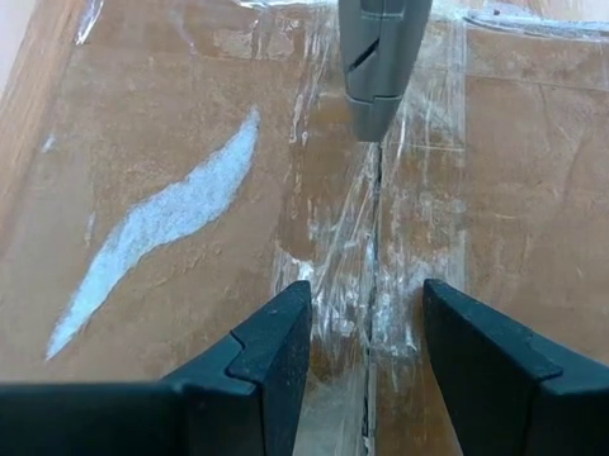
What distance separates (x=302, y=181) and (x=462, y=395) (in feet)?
0.264

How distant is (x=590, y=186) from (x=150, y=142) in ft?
0.488

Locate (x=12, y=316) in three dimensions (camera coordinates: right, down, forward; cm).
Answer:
(-8.4, 2.5, 12.3)

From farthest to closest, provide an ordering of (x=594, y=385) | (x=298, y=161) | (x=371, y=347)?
(x=298, y=161)
(x=371, y=347)
(x=594, y=385)

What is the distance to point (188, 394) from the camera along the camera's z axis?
0.036 metres

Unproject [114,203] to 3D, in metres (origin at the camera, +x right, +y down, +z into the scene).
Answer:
(-0.061, -0.008, 0.137)

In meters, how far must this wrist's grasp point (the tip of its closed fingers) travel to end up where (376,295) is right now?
0.011

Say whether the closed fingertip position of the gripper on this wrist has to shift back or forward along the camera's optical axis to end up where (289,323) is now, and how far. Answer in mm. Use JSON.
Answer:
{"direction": "back", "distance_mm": 30}

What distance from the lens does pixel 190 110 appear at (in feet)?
0.488

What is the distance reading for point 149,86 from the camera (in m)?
0.154

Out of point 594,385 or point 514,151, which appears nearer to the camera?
point 594,385

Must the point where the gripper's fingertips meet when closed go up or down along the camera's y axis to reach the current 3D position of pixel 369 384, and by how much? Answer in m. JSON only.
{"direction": "down", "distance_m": 0.022}

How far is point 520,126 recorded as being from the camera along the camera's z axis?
140 millimetres

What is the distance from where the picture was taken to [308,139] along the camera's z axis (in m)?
0.141

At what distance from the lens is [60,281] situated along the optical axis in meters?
0.127

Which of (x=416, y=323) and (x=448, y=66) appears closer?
(x=416, y=323)

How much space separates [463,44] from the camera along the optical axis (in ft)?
0.501

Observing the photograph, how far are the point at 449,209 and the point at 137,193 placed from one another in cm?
10.1

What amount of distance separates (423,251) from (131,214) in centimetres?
9.2

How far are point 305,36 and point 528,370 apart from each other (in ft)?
0.456

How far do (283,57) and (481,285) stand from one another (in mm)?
106

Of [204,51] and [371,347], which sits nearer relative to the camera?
[371,347]

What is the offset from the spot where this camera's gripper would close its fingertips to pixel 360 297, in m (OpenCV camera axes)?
(-0.001, 0.000, 0.010)

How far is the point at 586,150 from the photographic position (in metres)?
0.134

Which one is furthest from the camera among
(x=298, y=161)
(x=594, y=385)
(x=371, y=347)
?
(x=298, y=161)

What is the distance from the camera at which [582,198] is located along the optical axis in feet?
0.418

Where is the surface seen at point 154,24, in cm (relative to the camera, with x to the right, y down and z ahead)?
(-5.8, -7.9, 16.4)
